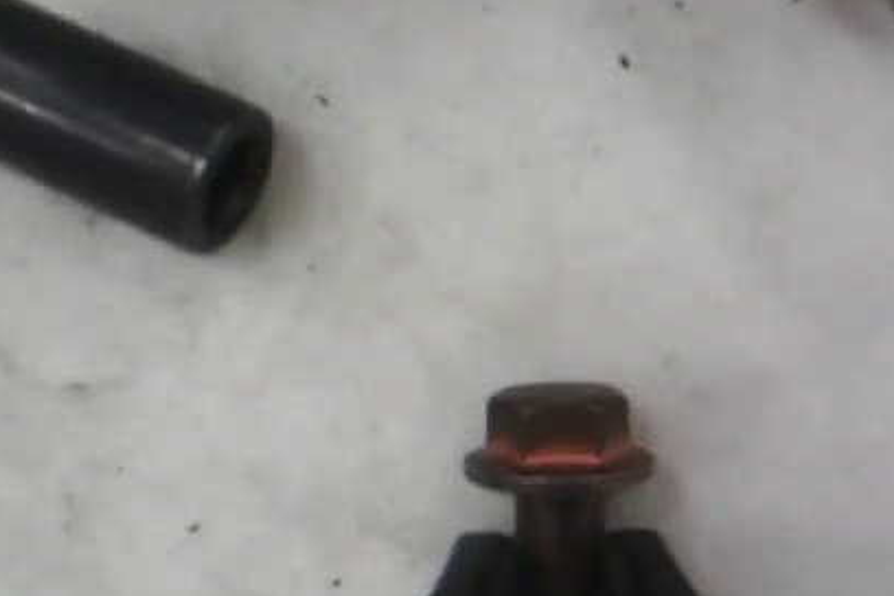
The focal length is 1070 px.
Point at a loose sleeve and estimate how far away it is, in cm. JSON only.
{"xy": [88, 119], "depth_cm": 11.2}
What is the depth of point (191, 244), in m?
0.118
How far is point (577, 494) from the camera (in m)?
0.107
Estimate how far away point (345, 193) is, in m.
0.127
